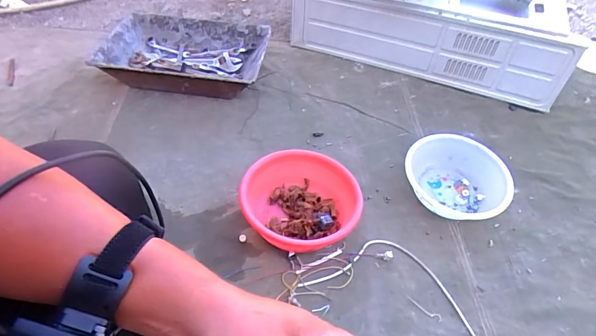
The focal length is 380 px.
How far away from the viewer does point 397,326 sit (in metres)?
0.74

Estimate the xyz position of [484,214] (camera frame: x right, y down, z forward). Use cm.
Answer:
(41.1, 10.3, 84.4)

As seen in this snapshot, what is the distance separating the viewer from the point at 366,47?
120.5 cm

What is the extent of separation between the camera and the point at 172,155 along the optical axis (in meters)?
1.06

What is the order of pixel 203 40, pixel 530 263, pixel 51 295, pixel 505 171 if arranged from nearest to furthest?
pixel 51 295 → pixel 530 263 → pixel 505 171 → pixel 203 40

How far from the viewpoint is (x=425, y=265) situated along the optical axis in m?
0.83

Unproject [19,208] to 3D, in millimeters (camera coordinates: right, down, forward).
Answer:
(-191, 27, 263)

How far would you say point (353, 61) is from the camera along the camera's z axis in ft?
4.16

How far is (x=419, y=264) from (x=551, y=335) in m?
0.27

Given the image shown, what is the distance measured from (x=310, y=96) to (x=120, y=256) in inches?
38.37

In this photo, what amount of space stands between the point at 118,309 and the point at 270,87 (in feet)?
3.30

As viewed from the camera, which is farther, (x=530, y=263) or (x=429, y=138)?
(x=429, y=138)

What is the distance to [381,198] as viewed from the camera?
0.94m

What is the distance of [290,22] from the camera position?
55.58 inches

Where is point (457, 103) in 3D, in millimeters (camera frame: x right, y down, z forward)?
(486, -197, 1163)

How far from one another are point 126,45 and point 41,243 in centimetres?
121.0

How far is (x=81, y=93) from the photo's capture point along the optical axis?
1.19 meters

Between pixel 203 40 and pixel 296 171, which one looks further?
pixel 203 40

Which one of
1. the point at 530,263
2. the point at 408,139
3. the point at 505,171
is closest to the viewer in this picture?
the point at 530,263

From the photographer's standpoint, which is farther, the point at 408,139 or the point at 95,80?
the point at 95,80

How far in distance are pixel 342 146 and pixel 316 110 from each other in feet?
0.55

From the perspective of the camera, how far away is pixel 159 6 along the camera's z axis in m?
1.72

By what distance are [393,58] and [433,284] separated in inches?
27.81
